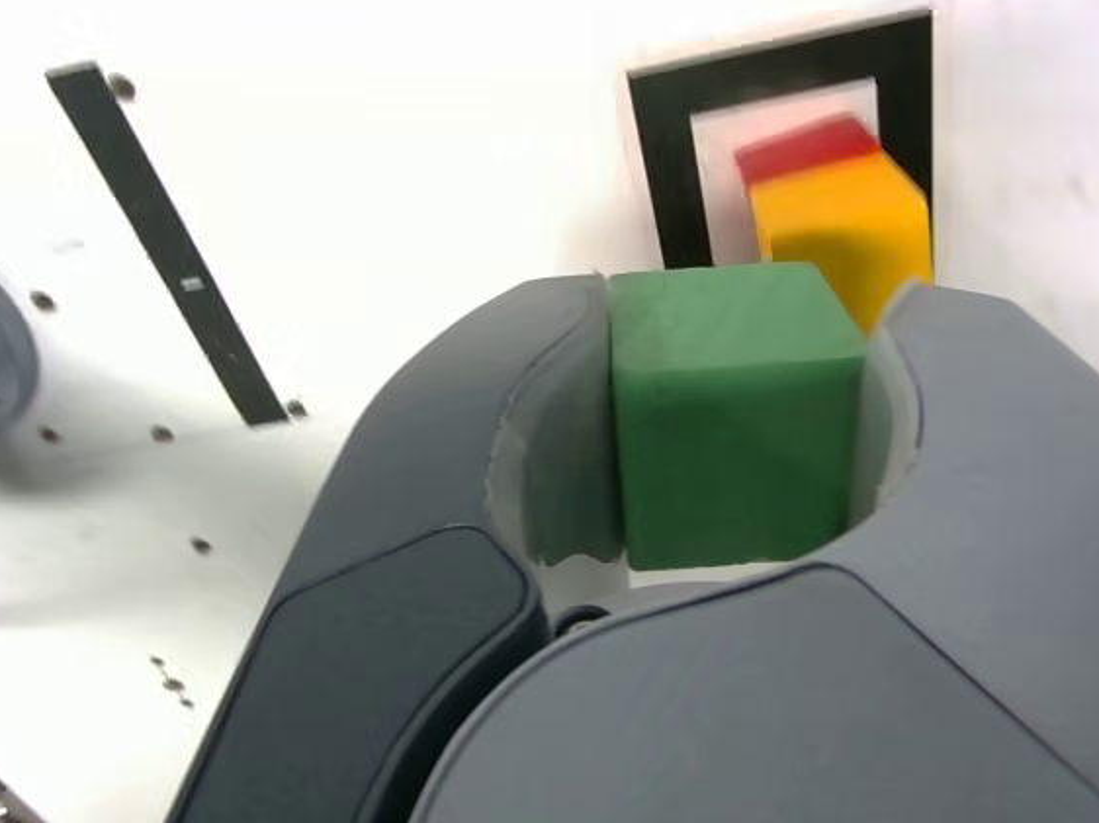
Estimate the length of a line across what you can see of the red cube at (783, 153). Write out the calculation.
Real size ≈ 4.2 cm
Opposite edges: (738, 167), (868, 130)
Apparent size = √((868 − 738)² + (167 − 130)²) = 135 px
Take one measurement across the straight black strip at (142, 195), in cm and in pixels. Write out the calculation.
Real size ≈ 14.6 cm
Opposite edges: (69, 67), (271, 420)
Apparent size = √((271 − 69)² + (420 − 67)²) = 407 px
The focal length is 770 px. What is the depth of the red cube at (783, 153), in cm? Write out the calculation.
Distance from the camera = focal length × real size ÷ apparent size = 770 × 4.2 ÷ 135 = 24.0 cm
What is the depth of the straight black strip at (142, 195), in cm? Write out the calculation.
Distance from the camera = focal length × real size ÷ apparent size = 770 × 14.6 ÷ 407 = 27.6 cm
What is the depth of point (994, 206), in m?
0.266
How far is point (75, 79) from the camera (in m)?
0.253
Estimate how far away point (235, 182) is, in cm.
26.9
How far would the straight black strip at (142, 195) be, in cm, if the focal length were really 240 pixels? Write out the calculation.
Distance from the camera = focal length × real size ÷ apparent size = 240 × 14.6 ÷ 407 = 8.6 cm
